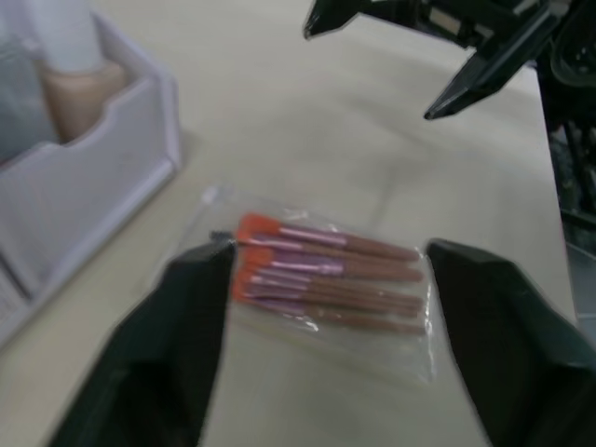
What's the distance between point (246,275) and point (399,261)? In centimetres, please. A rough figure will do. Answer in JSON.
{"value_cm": 10}
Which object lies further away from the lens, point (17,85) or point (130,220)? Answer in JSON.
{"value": "point (130,220)"}
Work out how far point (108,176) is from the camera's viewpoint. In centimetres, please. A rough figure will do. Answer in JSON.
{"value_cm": 18}
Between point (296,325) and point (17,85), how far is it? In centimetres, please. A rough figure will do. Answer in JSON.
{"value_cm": 16}
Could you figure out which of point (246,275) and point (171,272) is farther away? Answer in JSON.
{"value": "point (246,275)"}
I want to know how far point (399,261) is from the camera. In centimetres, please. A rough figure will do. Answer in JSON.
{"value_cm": 23}
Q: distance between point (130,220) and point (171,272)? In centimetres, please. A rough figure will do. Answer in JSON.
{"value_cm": 16}
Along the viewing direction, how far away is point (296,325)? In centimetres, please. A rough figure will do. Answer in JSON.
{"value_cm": 19}
